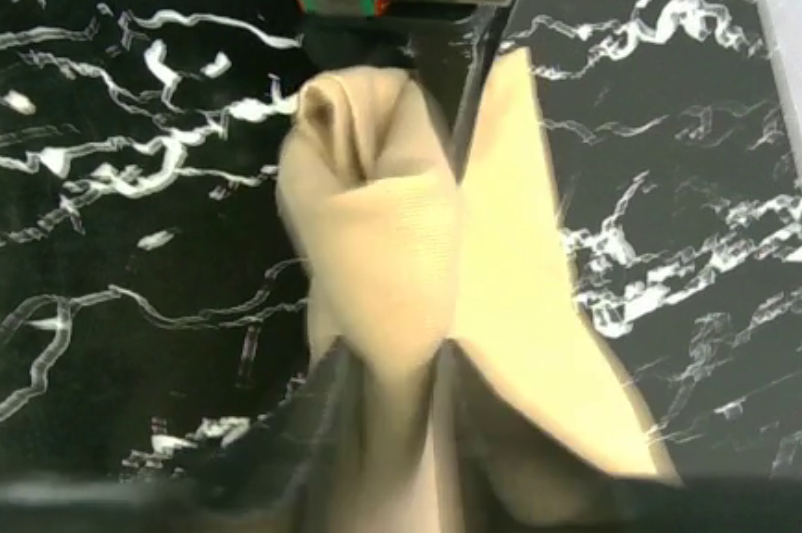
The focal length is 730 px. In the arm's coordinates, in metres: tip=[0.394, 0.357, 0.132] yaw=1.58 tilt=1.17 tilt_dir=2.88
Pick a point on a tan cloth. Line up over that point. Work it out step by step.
Tan cloth: at (423, 258)
Spot straight below the gripper: (212, 384)
Gap right in the picture ≈ -0.004 m
Gap up in the picture ≈ 0.016 m
Picture right, in the arm's axes = (cos(yaw), sin(yaw)) = (cos(1.58), sin(1.58)) = (-0.009, 1.000)
Picture up, in the arm's axes = (-sin(yaw), cos(yaw)) = (-1.000, -0.009)
Move = gap right × picture right + gap up × picture up = -0.004 × (-0.009, 1.000) + 0.016 × (-1.000, -0.009) = (-0.016, -0.004) m
Goal = tip + move = (0.394, 0.357) + (-0.016, -0.004) = (0.378, 0.353) m
Length of the move = √((-0.016)² + (-0.004)²) = 0.016 m
Lined up already (within 0.02 m)? 0.016 < 0.02, so yes
